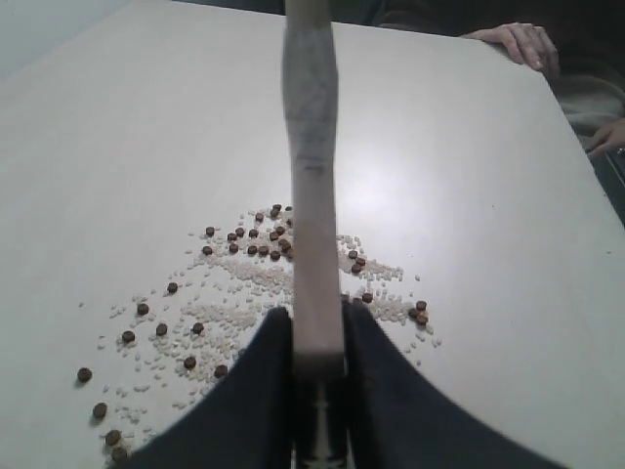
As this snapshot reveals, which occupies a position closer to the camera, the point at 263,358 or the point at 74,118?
the point at 263,358

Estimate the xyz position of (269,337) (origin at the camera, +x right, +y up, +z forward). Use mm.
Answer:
(-9, -26, 98)

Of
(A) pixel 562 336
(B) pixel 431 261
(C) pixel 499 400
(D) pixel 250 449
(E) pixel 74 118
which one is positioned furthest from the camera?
(E) pixel 74 118

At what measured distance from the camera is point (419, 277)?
1.223 feet

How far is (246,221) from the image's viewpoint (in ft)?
1.351

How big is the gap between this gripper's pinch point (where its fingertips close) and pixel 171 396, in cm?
19.8

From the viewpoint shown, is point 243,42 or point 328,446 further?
point 243,42

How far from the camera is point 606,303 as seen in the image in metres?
0.365

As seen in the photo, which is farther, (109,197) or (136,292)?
(109,197)

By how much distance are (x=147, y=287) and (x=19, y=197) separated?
0.547 feet

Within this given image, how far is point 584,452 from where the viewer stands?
0.273 meters

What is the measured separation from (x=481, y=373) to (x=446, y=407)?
0.263m

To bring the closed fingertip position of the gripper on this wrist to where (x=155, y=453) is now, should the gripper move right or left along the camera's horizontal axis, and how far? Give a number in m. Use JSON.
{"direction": "left", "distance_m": 0.022}

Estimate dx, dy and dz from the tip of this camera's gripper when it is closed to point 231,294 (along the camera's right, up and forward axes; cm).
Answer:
(-5.8, -2.7, 22.6)

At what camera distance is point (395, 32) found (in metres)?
0.851

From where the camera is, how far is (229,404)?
0.076 meters

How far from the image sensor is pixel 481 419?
28.5cm

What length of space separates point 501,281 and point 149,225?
286 mm

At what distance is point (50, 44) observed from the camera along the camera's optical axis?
26.47 inches

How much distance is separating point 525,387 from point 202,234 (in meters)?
0.258

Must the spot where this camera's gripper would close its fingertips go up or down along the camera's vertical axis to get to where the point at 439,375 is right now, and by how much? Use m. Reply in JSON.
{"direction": "down", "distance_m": 0.071}

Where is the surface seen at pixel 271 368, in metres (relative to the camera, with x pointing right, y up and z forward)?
(-0.007, -0.028, 0.087)

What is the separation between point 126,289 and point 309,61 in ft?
0.913

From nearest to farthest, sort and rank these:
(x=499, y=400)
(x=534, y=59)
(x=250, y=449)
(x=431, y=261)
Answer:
(x=250, y=449)
(x=499, y=400)
(x=431, y=261)
(x=534, y=59)

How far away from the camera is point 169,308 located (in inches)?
13.09

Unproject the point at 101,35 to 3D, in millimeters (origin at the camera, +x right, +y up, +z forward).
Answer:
(-316, 266, 731)

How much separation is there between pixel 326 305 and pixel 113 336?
0.847 ft
